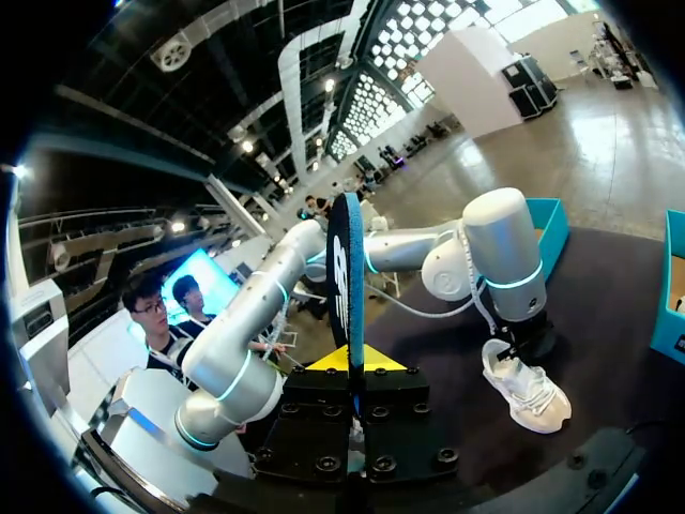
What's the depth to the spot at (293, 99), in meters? 5.119 m from the camera.
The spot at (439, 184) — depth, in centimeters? Approximately 442.4 cm.
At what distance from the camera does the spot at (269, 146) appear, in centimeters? About 687.1 cm.
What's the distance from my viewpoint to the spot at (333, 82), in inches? 226.1 in or so.
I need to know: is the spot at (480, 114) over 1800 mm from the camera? Yes
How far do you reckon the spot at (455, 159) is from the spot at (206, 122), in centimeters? Close to 655.4 cm.
